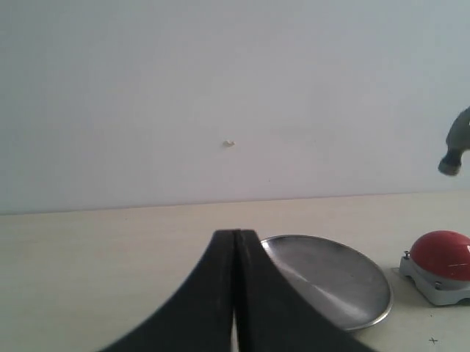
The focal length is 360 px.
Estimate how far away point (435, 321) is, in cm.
43.1
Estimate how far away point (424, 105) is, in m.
0.73
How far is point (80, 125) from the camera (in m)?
0.62
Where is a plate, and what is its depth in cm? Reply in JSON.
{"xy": [330, 279], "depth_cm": 49.4}
